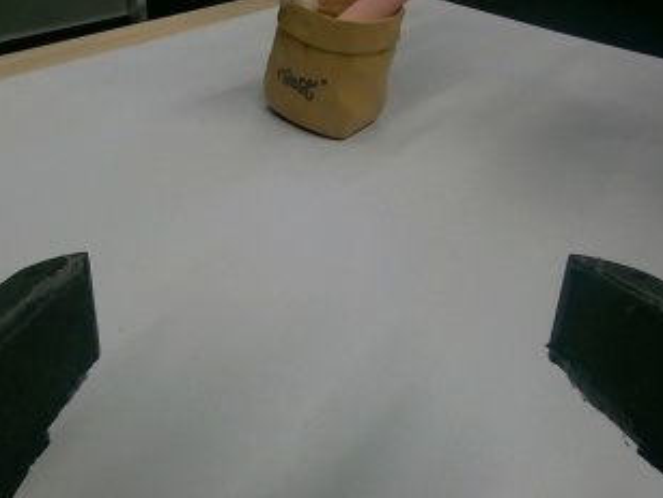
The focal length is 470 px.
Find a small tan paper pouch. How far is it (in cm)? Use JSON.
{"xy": [330, 54], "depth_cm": 27.9}
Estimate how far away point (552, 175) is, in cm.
30.9
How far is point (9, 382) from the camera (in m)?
0.06
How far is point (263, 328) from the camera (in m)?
0.20
